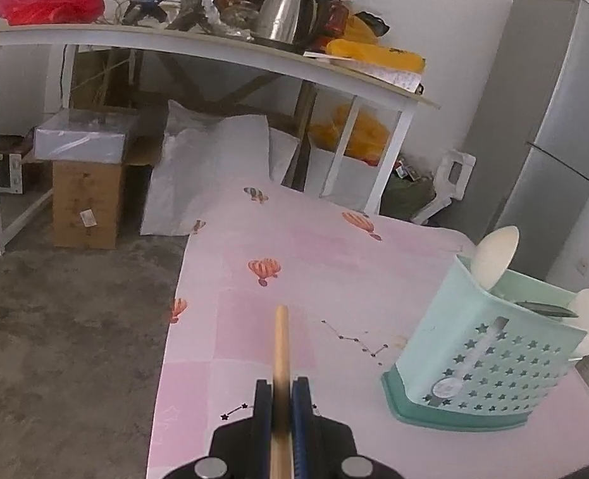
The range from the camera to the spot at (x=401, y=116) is 0.872 m.
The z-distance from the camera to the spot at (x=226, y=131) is 1.331 m.
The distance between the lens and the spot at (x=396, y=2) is 1.740 m.
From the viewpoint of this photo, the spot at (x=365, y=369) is 0.341 m away.
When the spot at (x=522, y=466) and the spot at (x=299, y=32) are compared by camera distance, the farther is the spot at (x=299, y=32).
